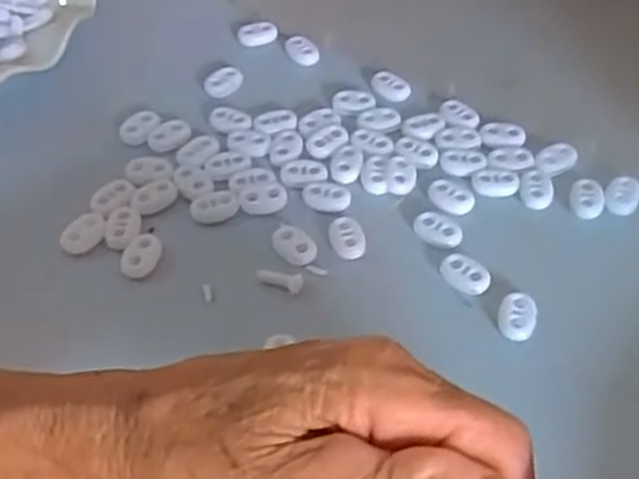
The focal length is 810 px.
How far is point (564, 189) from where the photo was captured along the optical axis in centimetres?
37.5

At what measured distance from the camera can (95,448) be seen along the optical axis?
0.739 ft

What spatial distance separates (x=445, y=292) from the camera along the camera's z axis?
0.341 meters

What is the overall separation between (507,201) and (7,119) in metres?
0.243

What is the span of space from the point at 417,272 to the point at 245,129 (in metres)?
0.120

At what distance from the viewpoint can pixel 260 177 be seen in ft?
1.262

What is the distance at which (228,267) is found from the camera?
0.355 metres

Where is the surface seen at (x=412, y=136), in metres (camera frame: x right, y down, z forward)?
(0.046, -0.051, 0.399)

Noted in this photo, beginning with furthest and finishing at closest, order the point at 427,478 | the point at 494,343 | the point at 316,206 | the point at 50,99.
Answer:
the point at 50,99
the point at 316,206
the point at 494,343
the point at 427,478

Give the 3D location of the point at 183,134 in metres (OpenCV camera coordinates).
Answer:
(-0.068, -0.052, 0.406)

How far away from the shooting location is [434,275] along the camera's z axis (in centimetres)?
34.5

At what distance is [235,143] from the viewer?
402 millimetres

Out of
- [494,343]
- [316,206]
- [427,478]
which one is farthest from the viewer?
[316,206]

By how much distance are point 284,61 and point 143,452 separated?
0.280 meters

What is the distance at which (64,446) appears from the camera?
23.0 centimetres

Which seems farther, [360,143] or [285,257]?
[360,143]

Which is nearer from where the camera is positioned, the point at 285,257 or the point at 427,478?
the point at 427,478

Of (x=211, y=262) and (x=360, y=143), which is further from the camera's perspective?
(x=360, y=143)

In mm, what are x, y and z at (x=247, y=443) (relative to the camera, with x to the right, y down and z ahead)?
(-18, 52, 208)

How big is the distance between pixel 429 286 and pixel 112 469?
0.535 feet

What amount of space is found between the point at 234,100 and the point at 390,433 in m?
0.250

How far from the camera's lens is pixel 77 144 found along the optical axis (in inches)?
15.99
